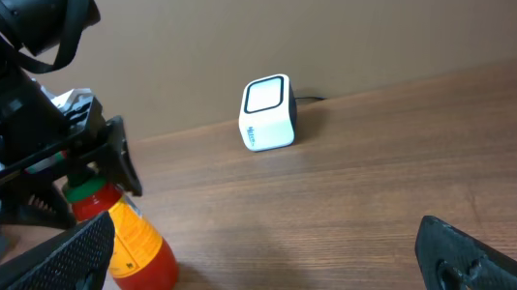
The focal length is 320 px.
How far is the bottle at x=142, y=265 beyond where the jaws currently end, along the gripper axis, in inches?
For the fingertips to be even with the bottle at x=142, y=265, the arm must advance 5.8in.
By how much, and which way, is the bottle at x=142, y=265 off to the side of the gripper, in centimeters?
To line the gripper up with the bottle at x=142, y=265, it needs to move 12.2cm to the left.
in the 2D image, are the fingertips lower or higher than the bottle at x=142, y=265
In the 2D image, the fingertips appear higher than the bottle at x=142, y=265.
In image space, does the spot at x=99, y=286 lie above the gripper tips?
No.
